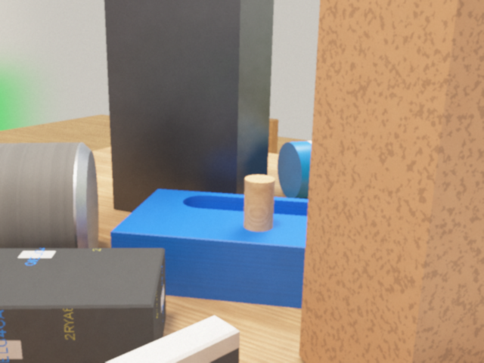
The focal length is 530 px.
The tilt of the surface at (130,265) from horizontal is 0°.
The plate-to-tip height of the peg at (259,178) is 2.4cm.
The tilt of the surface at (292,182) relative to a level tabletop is 90°.
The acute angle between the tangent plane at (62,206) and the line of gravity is 20°.
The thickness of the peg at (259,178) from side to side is 1.4cm.
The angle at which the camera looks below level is 16°.
